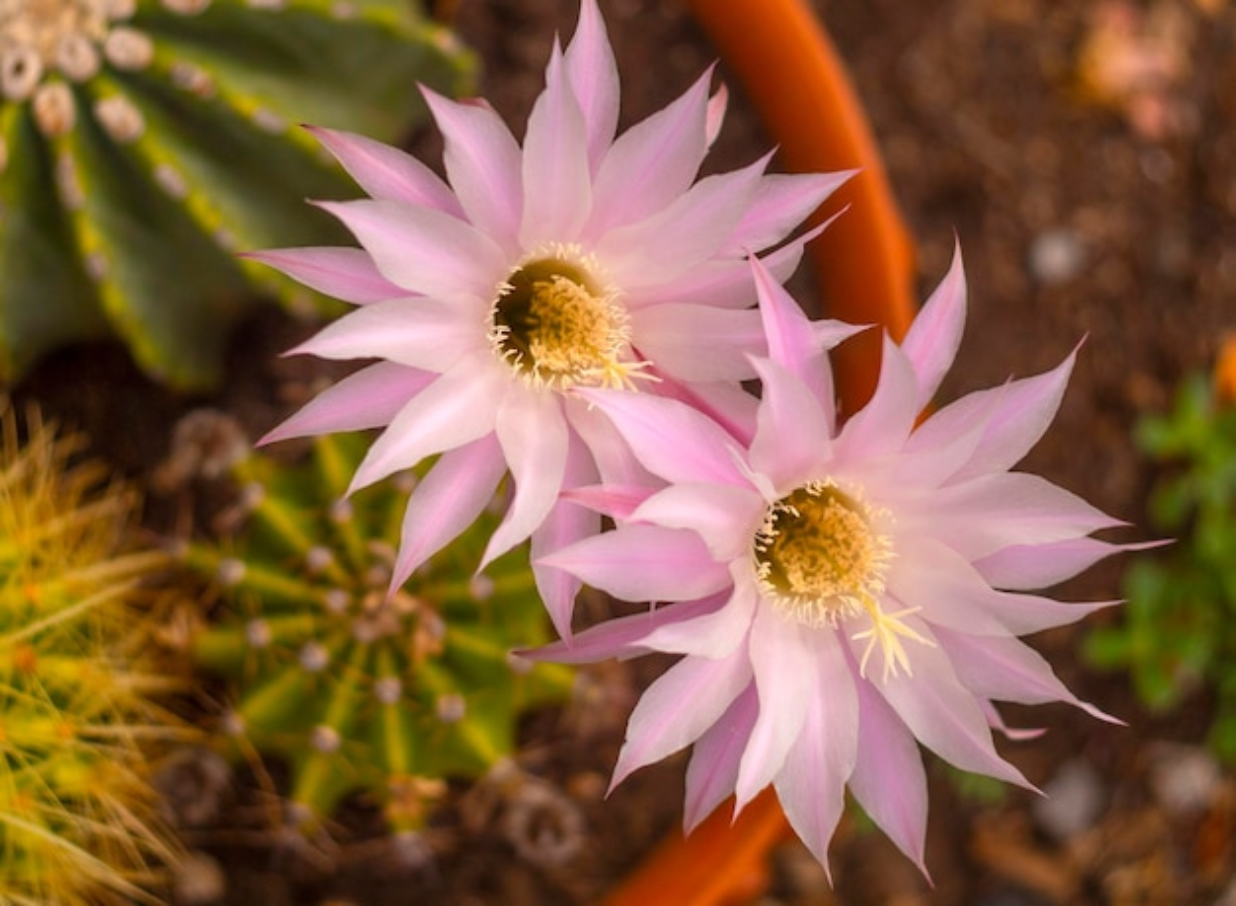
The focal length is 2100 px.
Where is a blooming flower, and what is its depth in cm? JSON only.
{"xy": [838, 579], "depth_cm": 34.1}
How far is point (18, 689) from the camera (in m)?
0.409
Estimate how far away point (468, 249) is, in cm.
33.0
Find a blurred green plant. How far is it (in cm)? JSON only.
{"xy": [362, 644], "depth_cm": 40.2}
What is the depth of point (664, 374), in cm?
34.0
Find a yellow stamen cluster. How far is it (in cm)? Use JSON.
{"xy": [832, 567], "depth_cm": 34.2}
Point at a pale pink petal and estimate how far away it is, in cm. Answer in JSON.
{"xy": [822, 753], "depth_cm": 32.9}
